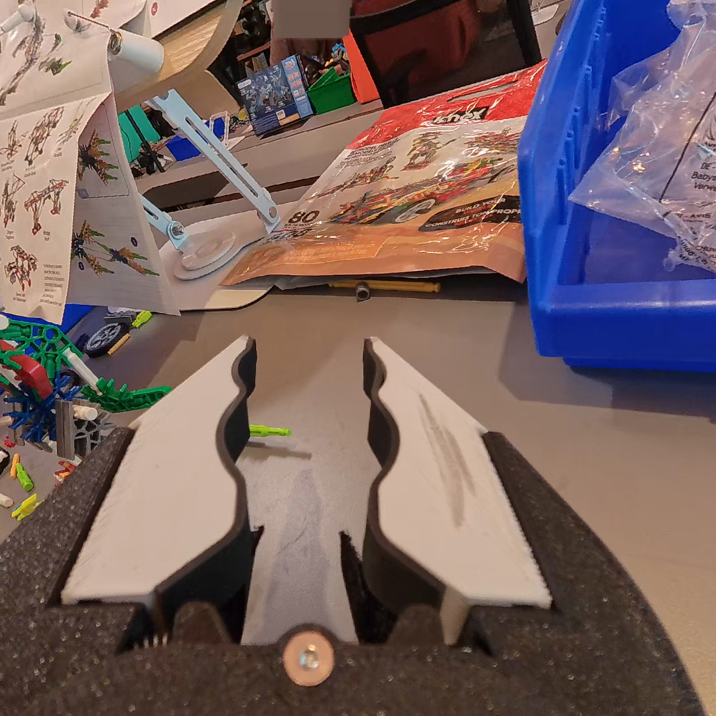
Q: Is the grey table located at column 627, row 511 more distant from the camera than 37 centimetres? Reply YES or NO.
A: NO
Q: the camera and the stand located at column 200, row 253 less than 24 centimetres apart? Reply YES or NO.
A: NO
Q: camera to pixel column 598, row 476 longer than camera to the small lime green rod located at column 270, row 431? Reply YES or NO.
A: NO
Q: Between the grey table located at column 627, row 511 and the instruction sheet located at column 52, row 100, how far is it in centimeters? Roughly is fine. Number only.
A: 39
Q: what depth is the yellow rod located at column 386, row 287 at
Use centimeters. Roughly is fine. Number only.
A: 29
